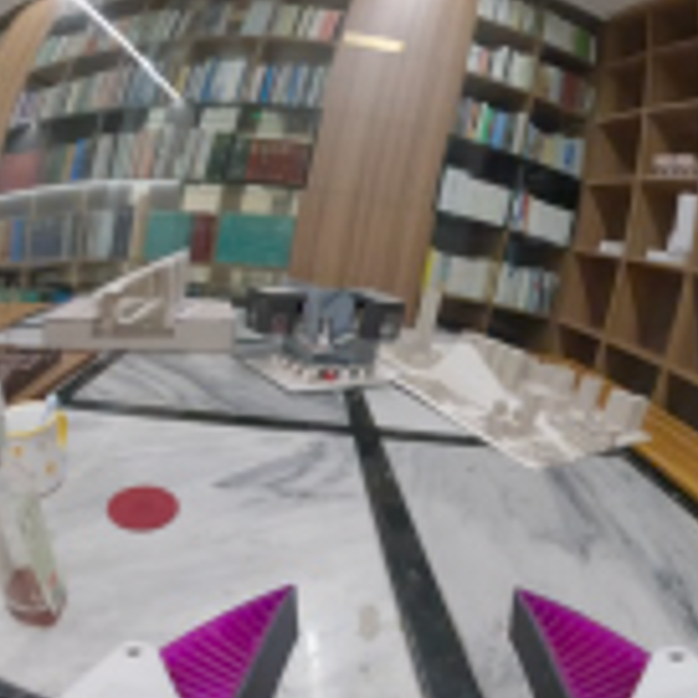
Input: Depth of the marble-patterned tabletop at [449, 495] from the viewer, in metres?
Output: ~0.592 m
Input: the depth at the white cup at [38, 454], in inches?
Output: ~16.8 in
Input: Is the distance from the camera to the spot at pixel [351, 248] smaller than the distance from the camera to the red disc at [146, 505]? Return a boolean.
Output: false
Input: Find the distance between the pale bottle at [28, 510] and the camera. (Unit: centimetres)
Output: ~25.6 cm
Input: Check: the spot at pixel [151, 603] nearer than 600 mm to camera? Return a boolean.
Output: true
